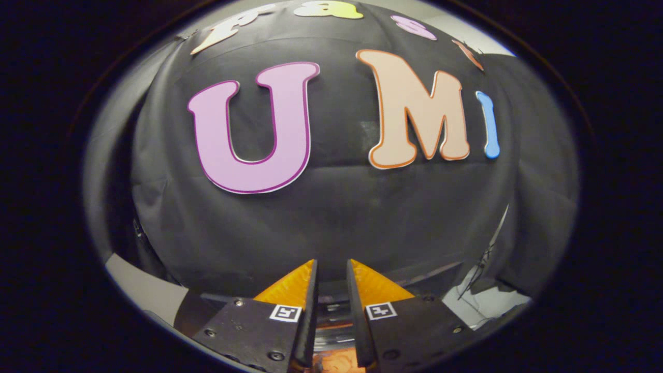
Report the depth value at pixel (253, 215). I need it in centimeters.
Close to 34.2 cm.
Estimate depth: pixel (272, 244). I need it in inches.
14.6 in from the camera.
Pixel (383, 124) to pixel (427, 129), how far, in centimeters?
It comes to 10.9 cm.
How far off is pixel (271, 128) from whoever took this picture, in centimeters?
Roughly 28.4 cm from the viewpoint.
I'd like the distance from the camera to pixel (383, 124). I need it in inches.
Roughly 11.3 in.
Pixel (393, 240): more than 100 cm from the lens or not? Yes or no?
no
